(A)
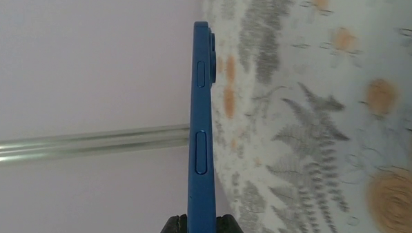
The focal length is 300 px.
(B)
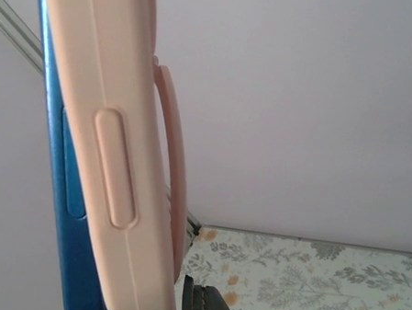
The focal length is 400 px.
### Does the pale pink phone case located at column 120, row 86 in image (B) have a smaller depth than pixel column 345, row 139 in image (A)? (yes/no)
yes

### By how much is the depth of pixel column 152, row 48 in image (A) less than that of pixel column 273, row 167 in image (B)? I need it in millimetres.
128

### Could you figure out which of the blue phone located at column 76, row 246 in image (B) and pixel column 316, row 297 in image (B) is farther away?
pixel column 316, row 297 in image (B)

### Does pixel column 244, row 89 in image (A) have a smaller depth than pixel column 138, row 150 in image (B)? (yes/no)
no

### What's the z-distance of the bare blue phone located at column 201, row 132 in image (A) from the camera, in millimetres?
97

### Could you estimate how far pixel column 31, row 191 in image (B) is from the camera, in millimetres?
666

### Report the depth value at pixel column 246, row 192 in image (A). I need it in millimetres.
338

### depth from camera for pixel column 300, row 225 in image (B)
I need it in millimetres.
690

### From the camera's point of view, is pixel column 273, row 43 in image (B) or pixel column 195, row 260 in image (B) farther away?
pixel column 195, row 260 in image (B)

